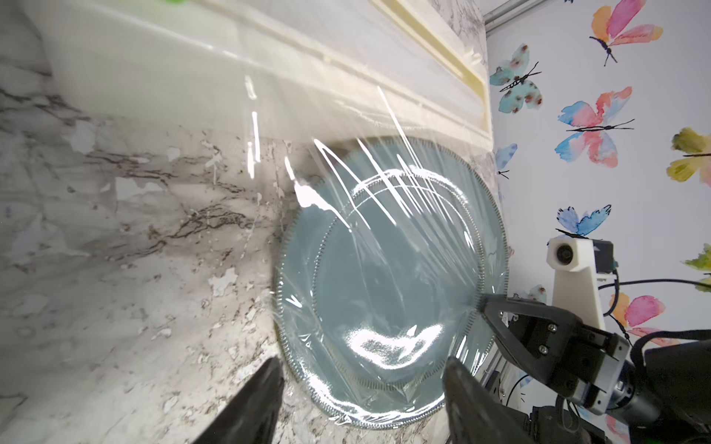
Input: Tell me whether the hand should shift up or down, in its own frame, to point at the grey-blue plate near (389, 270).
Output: down
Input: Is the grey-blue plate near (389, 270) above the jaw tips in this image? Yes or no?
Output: yes
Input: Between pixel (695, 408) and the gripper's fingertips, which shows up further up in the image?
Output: the gripper's fingertips
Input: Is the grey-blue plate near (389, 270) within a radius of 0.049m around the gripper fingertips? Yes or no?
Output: no
